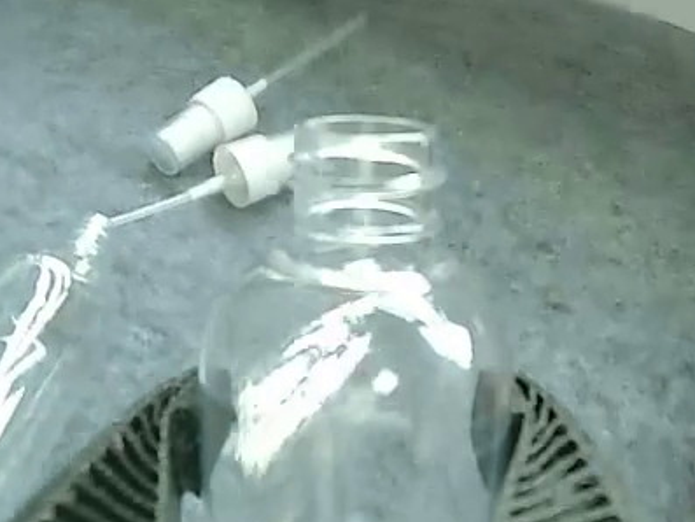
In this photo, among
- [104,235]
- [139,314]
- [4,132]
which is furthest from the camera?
[4,132]

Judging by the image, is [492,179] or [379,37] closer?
[492,179]

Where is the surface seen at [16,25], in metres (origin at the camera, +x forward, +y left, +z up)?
(0.349, 0.147, 0.105)

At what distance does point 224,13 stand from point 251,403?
0.993 feet

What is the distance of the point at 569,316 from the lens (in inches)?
10.67

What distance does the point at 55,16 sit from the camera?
1.170 ft

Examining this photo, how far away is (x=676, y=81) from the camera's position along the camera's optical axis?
371mm

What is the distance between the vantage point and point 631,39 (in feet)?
1.283

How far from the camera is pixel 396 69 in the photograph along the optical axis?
35.8 centimetres

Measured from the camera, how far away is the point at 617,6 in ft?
1.348

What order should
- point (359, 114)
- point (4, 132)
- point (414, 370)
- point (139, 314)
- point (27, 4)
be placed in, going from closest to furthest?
point (414, 370)
point (139, 314)
point (4, 132)
point (359, 114)
point (27, 4)

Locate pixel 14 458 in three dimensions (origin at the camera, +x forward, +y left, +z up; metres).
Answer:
(0.217, 0.091, -0.054)

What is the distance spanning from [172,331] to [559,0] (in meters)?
0.280

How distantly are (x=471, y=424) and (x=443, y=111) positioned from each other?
24.9cm

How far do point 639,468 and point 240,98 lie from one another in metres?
0.188

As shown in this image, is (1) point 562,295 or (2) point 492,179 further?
(2) point 492,179

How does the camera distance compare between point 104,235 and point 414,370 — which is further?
point 104,235

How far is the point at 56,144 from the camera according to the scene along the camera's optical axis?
0.987 ft

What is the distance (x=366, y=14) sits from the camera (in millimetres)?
385

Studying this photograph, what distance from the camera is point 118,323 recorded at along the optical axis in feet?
0.819

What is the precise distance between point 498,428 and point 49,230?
20.6 cm

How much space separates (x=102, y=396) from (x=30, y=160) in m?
0.110

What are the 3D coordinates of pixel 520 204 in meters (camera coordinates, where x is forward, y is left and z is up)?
(0.307, -0.067, 0.022)
